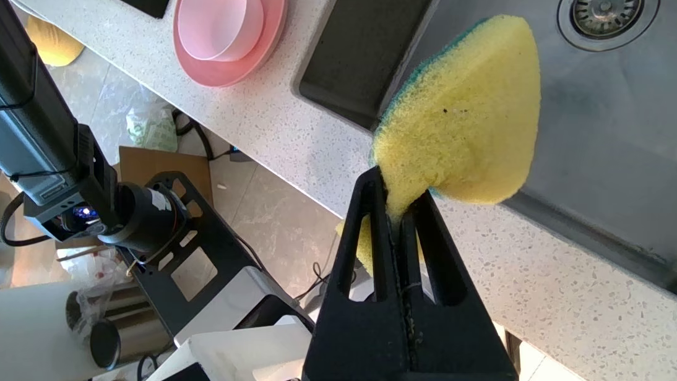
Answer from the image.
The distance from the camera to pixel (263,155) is 53.1cm.
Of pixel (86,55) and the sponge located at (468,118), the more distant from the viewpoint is pixel (86,55).
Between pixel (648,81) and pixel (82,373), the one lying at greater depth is pixel (82,373).
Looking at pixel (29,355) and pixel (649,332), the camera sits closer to pixel (649,332).
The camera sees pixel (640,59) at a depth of 50.9cm.
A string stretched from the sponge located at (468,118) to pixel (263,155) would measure 44.4cm.
